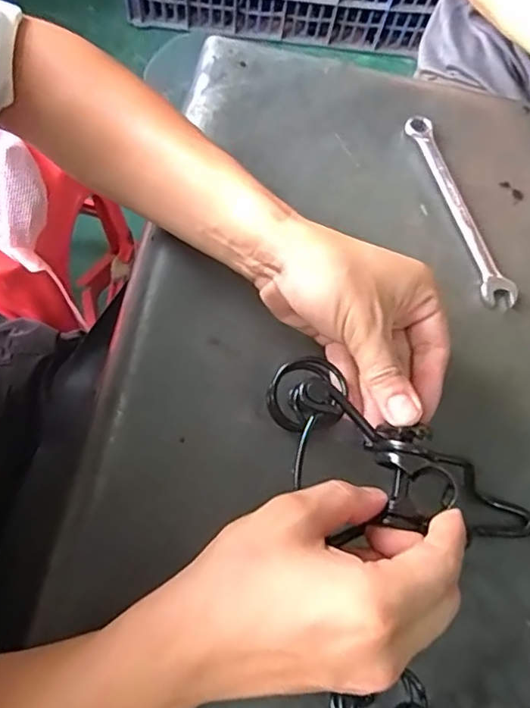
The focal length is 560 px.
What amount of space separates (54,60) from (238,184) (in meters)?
0.16

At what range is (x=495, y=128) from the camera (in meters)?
0.46

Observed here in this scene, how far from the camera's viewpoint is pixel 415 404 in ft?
1.01

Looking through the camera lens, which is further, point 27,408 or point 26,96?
point 27,408

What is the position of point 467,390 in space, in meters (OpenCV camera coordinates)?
(0.138, 0.025, 0.391)

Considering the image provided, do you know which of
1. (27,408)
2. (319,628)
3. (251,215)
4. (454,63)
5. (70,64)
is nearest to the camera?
(319,628)

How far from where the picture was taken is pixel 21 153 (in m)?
0.66

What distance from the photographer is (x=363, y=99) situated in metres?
0.46

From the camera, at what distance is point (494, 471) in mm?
370

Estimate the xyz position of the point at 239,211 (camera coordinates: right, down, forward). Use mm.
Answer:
(-16, -84, 329)

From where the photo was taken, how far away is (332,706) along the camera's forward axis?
318mm

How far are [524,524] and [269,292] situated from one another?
0.715 ft

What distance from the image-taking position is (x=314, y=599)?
8.69 inches

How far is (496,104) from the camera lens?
47.9 centimetres

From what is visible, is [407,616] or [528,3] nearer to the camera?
[407,616]

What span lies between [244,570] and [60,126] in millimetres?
309

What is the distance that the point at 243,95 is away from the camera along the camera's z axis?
44.6 centimetres

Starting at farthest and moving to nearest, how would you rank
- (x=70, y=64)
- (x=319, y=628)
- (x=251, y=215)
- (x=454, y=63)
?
1. (x=454, y=63)
2. (x=70, y=64)
3. (x=251, y=215)
4. (x=319, y=628)

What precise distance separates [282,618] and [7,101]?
1.174 ft

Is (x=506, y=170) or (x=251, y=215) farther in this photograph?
(x=506, y=170)

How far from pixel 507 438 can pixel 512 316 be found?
0.305ft

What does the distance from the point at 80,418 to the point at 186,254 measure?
6.24 inches

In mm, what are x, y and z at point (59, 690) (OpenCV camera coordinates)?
(-92, 150, 243)
